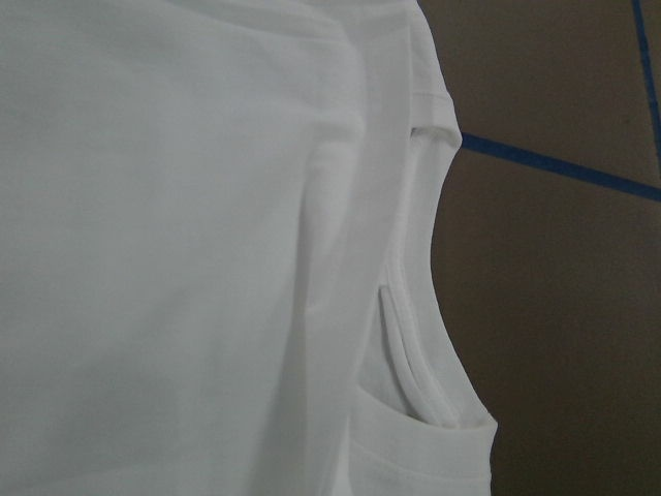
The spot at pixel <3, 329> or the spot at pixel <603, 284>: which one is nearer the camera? spot at pixel <3, 329>
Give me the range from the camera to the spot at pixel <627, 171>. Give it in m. 0.326
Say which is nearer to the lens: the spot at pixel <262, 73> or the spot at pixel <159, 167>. spot at pixel <159, 167>
